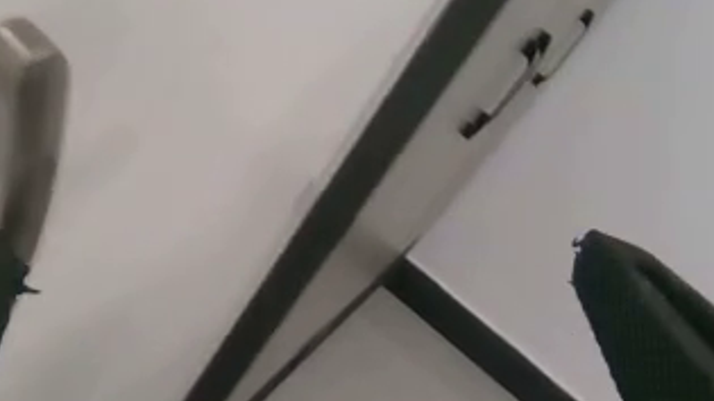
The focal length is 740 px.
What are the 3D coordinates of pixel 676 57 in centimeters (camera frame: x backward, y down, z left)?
(-109.6, -18.7, -42.1)

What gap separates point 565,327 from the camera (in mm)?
1255

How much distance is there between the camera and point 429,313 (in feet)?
4.461

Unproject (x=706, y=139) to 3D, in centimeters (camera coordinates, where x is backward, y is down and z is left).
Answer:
(-110.9, -7.9, -46.9)

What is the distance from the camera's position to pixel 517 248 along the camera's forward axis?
4.109 ft

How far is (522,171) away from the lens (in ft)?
3.987

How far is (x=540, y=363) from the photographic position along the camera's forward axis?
1.268m

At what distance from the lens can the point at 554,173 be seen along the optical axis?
119.9cm

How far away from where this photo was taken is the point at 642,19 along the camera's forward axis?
43.29 inches

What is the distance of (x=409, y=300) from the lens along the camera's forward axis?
136.7 cm

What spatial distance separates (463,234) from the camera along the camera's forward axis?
1.280 meters
